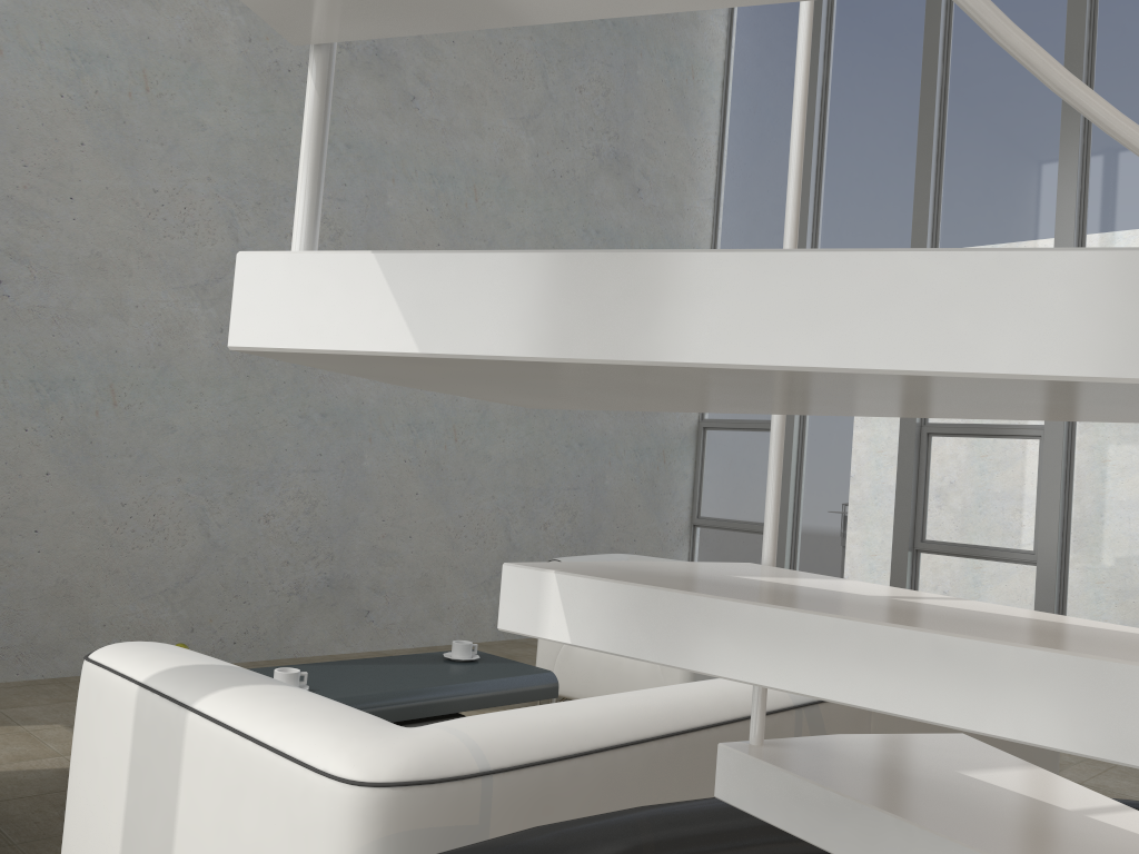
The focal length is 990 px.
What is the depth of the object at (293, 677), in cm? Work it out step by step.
Endpoints: (273, 672), (307, 680)
Actual span ~ 10.2 cm
Span in pixels = sqrt((307 - 273)**2 + (680 - 672)**2) = 35 px
Distance from the camera = focal length * actual span / span in pixels = 990 * 10.2 / 35 = 288.5 cm
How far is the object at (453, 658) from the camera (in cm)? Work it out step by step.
Endpoints: (442, 656), (480, 658)
Actual span ~ 13.7 cm
Span in pixels = sqrt((480 - 442)**2 + (658 - 656)**2) = 38 px
Distance from the camera = focal length * actual span / span in pixels = 990 * 13.7 / 38 = 356.9 cm
